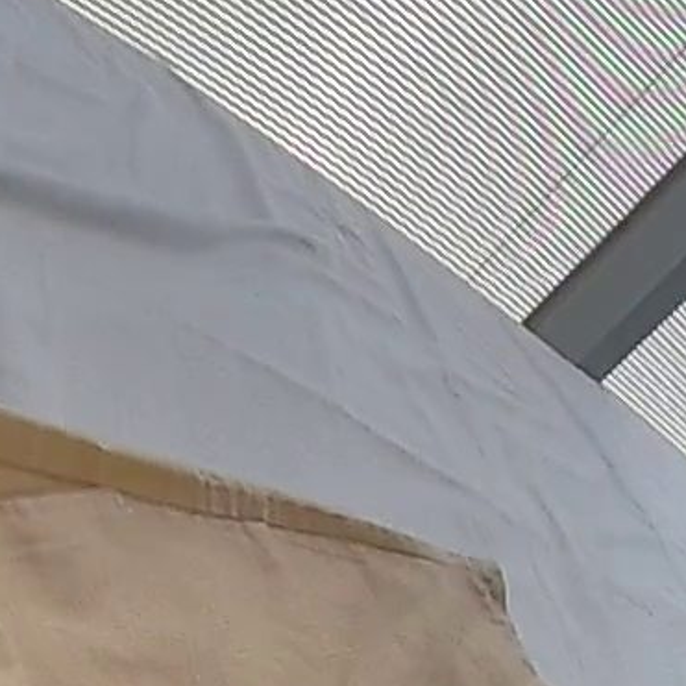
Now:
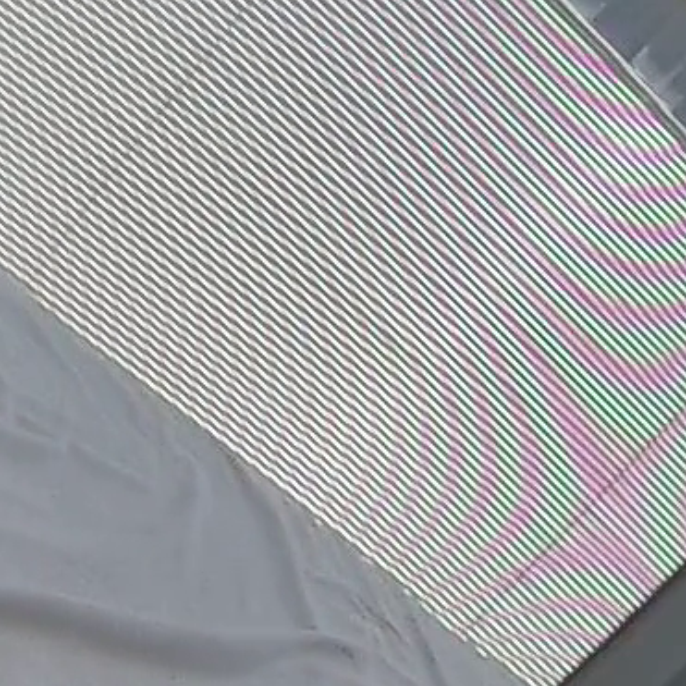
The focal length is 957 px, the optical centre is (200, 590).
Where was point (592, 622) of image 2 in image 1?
[560, 255]
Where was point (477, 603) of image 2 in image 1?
[443, 230]
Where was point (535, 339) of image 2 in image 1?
out of view
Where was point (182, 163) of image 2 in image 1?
out of view
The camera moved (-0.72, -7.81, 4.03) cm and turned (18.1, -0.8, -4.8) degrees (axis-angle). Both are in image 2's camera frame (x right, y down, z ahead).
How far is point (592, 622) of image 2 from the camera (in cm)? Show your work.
Match in image 1: (560, 255)
Lens distortion: too large to triangulate
Depth ~ 145.7 cm
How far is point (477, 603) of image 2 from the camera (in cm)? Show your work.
Match in image 1: (443, 230)
Lens distortion: too large to triangulate
Depth ~ 141.9 cm
